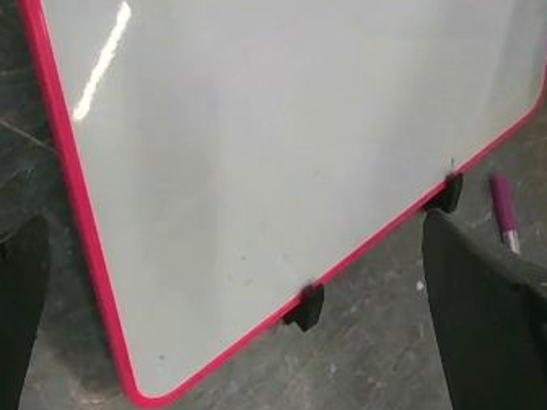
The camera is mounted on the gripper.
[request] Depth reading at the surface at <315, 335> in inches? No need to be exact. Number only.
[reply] 16
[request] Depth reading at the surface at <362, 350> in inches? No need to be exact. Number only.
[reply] 17
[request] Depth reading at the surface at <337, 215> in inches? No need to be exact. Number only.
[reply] 15
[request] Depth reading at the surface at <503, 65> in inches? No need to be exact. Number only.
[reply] 18
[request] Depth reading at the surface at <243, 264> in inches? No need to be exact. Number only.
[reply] 13
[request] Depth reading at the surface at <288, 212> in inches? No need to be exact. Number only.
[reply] 13
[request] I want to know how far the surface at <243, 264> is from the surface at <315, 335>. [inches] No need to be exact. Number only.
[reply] 4
